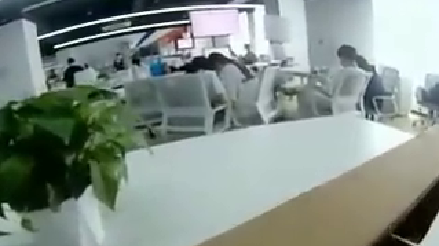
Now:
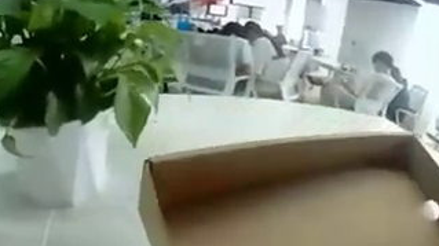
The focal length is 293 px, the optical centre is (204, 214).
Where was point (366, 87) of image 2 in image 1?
[338, 85]
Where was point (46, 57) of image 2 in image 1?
[37, 157]
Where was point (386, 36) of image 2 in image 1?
[347, 27]
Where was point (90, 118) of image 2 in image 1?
[80, 194]
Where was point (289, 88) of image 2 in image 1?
[266, 106]
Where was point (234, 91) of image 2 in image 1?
[214, 123]
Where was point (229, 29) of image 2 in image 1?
[196, 64]
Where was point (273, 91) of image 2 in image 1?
[251, 113]
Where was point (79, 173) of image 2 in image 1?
[82, 235]
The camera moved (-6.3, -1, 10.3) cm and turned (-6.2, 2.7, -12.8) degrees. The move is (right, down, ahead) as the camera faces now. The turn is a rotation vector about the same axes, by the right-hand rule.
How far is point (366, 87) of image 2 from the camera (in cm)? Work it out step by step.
Match in image 1: (338, 85)
Lens distortion: too large to triangulate
Depth by eye ≈ 239.7 cm
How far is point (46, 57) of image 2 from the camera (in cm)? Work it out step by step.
Match in image 1: (37, 157)
Lens distortion: too large to triangulate
Depth by eye ≈ 22.7 cm
